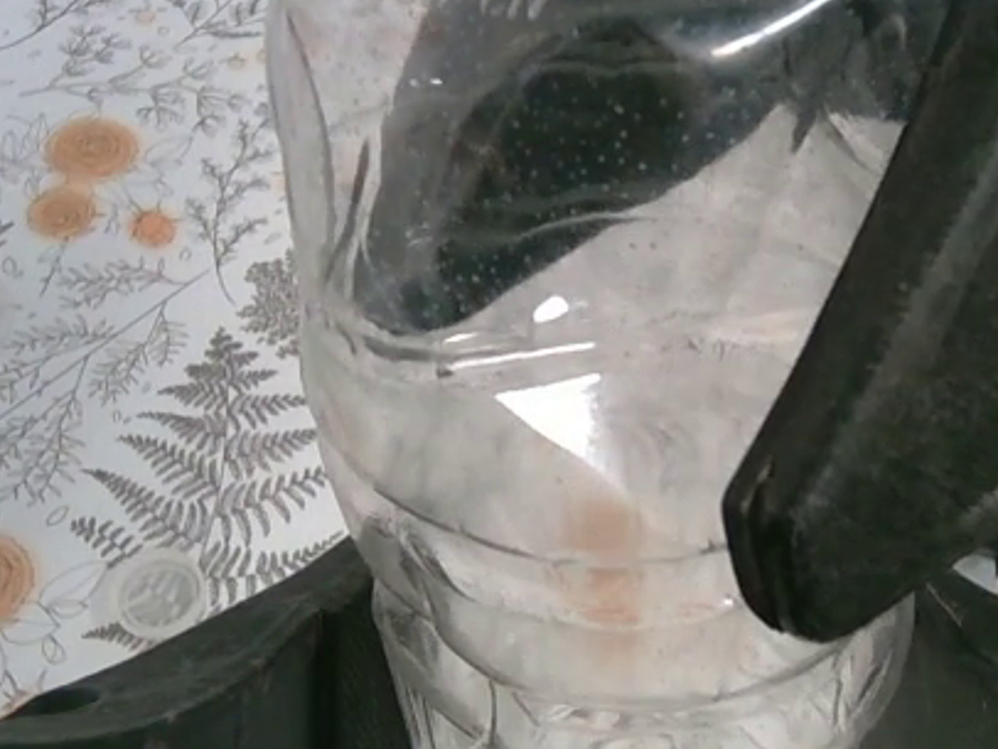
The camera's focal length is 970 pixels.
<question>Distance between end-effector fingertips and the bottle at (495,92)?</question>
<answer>Approximately 69mm.</answer>
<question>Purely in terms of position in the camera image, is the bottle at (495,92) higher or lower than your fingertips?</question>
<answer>Higher.</answer>
